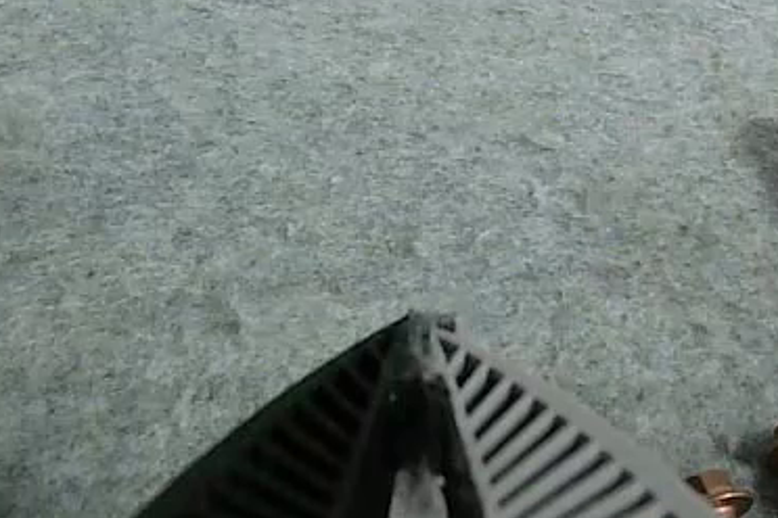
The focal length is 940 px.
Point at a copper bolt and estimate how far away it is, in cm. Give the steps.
Position in the image: (726, 491)
Endpoints: (702, 470), (744, 513)
Size in the image = √((744 - 702)² + (513 - 470)²) = 60 px
Real size ≈ 1.5 cm
Distance from the camera = focal length · real size / size in the image = 940 · 1.5 / 60 = 23.5 cm
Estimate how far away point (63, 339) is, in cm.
24.8
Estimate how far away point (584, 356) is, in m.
0.270
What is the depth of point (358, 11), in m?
0.392
